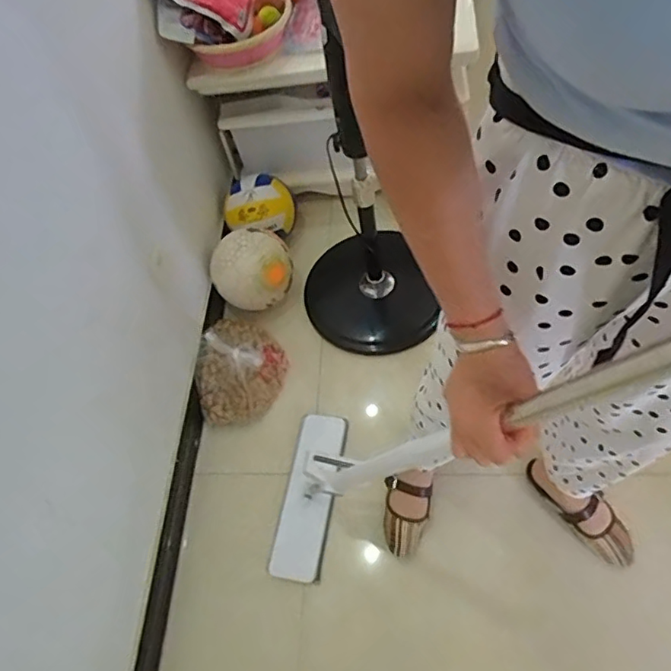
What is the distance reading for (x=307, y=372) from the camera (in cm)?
134.8

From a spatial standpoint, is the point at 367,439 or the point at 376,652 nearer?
the point at 376,652

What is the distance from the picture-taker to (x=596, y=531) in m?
1.030

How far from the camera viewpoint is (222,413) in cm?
129.6

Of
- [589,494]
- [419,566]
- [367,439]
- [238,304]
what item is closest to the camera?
[589,494]

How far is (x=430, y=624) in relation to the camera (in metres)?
1.081

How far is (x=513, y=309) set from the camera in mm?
510

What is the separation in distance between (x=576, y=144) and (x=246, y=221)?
45.14 inches

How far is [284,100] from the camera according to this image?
137.0 cm

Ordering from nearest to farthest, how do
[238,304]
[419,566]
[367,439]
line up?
1. [419,566]
2. [367,439]
3. [238,304]

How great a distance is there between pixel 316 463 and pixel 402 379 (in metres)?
0.410

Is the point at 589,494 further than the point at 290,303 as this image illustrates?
No

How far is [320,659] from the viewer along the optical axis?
3.463 feet

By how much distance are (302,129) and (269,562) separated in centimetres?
109.7

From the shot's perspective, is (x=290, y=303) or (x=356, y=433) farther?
(x=290, y=303)

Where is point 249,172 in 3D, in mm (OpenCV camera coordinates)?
(-241, -459, 1538)

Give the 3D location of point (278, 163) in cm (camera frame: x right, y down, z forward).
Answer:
(-16.0, -48.3, 154.0)

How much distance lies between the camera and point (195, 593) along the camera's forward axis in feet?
3.645

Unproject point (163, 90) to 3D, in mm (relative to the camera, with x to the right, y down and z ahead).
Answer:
(-382, -543, 1212)

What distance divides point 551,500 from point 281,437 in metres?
0.597

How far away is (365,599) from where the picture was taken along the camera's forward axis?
109.9 cm

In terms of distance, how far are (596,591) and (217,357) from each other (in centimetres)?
95.9

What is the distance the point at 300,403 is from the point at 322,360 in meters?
0.126
